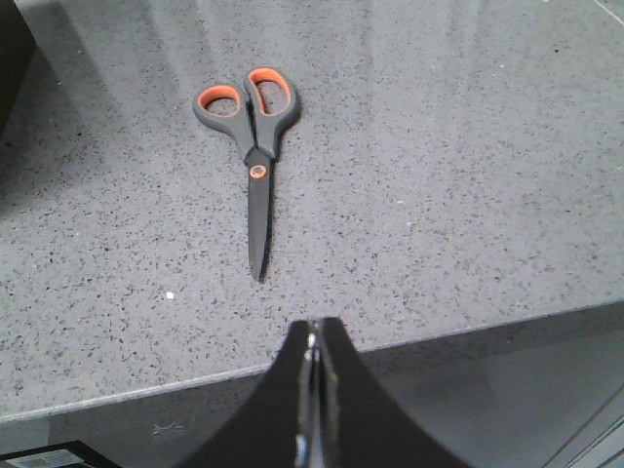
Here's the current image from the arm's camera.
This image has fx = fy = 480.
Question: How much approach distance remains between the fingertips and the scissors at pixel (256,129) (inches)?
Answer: Around 9.5 in forward.

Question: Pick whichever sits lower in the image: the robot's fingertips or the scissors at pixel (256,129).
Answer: In the image, the robot's fingertips appear lower than the scissors at pixel (256,129).

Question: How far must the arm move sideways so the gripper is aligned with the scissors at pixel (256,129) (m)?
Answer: 0.039 m to the left to line up with the scissors at pixel (256,129).

